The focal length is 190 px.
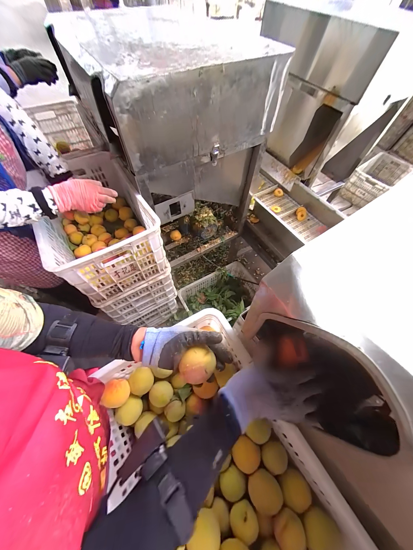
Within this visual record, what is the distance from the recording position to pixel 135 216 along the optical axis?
90.5 centimetres

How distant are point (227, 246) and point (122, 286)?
48.99 inches

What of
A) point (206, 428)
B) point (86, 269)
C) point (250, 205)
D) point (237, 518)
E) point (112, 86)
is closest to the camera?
point (206, 428)

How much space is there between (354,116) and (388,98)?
184 mm

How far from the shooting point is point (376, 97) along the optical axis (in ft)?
3.326

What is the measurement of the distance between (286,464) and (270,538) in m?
0.127

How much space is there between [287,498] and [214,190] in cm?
102.8

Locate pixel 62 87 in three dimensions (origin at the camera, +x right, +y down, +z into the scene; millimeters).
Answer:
(-662, -861, 863)

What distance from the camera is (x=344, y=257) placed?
21.8 cm

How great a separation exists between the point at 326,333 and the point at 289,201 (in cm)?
148.8

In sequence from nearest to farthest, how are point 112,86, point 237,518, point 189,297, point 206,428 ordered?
point 206,428 → point 237,518 → point 112,86 → point 189,297

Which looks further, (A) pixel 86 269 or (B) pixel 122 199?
(B) pixel 122 199

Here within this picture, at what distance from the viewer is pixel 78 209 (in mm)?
540

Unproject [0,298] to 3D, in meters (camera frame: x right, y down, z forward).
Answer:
(-0.261, 0.030, 0.239)

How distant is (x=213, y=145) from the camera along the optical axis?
0.684m

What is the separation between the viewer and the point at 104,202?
57.4cm

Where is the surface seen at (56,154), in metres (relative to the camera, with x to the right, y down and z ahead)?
(-0.537, -0.433, 0.673)

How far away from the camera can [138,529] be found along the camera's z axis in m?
0.201

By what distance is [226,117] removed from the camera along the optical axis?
65.1cm

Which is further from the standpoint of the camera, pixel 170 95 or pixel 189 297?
pixel 189 297

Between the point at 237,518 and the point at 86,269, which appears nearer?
the point at 237,518

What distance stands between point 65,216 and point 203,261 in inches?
42.77

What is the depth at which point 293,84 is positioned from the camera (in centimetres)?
134.0
